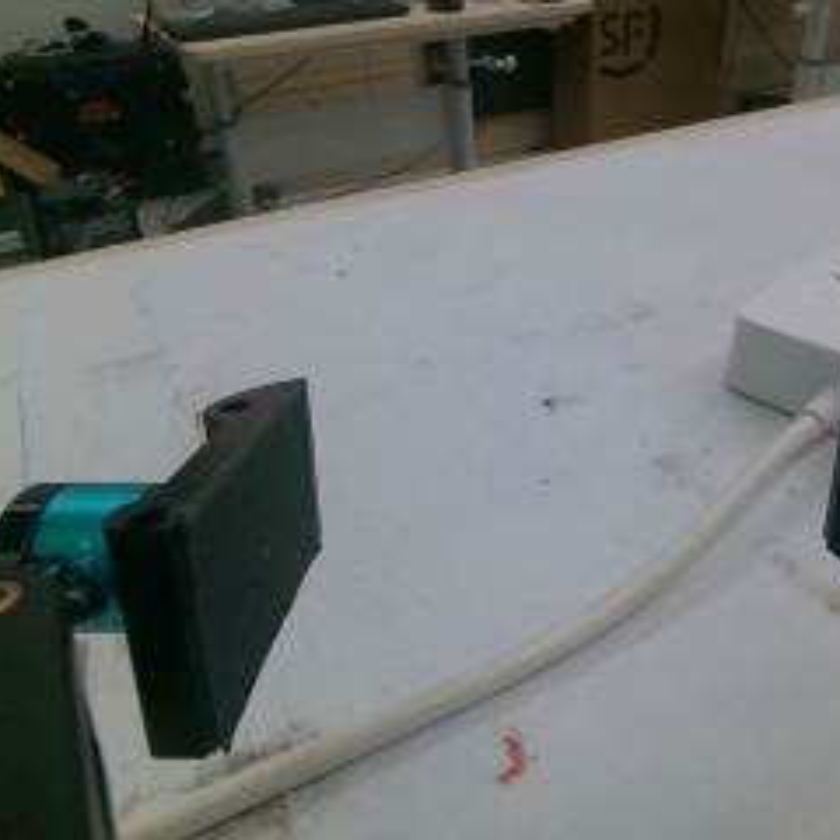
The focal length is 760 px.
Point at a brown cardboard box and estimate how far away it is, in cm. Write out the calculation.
Location: (638, 57)
Edge pixels: (558, 73), (719, 73)
Size in pixels = 719 - 558 = 161 px
Physical size ≈ 56.5 cm
Distance from the camera = focal length · physical size / size in pixels = 760 · 56.5 / 161 = 266.7 cm
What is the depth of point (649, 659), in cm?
18.4
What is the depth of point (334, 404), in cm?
28.1
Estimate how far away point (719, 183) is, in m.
0.465
